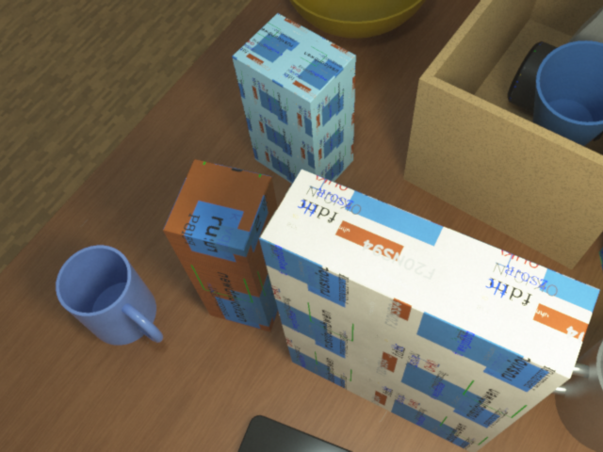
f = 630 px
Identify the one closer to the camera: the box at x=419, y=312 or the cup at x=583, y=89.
The box
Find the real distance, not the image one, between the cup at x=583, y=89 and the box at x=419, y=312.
16.4 inches
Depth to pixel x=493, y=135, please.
22.3 inches
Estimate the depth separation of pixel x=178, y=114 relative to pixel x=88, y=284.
5.6 inches
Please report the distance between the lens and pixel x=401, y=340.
16.2 inches
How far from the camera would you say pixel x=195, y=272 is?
21.6 inches
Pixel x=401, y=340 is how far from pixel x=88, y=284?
14.4 inches
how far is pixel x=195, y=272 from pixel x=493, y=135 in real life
11.5 inches
